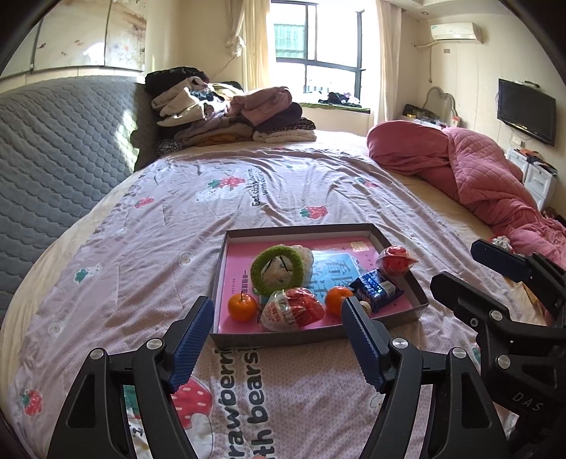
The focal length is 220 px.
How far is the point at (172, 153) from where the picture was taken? Roughly 108.8 centimeters.
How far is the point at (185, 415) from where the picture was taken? Roughly 16.3 centimeters.
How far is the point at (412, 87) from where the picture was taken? Roughly 215.7 centimeters.
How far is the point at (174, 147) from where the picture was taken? Roughly 111.5 centimeters.
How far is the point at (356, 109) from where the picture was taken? Roughly 246.8 centimeters.
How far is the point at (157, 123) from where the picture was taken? Roughly 101.5 centimeters.
